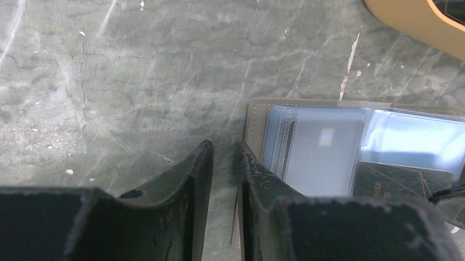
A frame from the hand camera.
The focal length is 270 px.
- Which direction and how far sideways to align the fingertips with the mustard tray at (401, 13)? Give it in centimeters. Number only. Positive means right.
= +9
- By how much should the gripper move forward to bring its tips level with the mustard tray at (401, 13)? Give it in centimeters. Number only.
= 5
